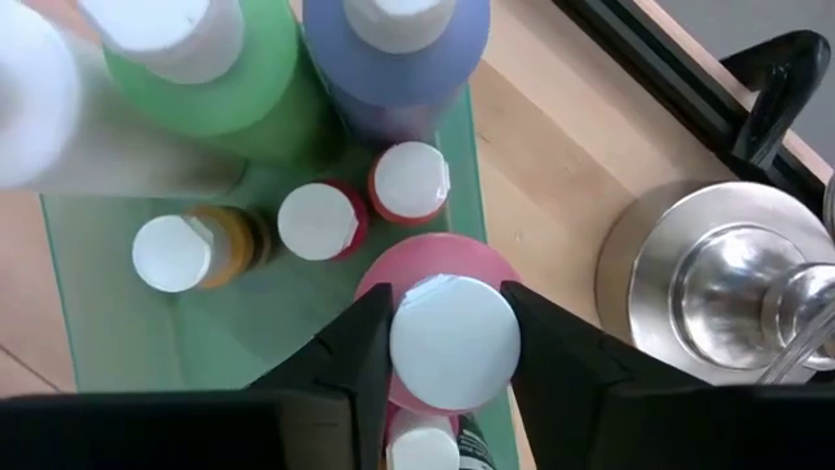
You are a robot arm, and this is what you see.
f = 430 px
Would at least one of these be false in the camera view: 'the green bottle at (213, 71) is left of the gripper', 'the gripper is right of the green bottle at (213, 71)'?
no

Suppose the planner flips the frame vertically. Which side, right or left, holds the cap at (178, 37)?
left

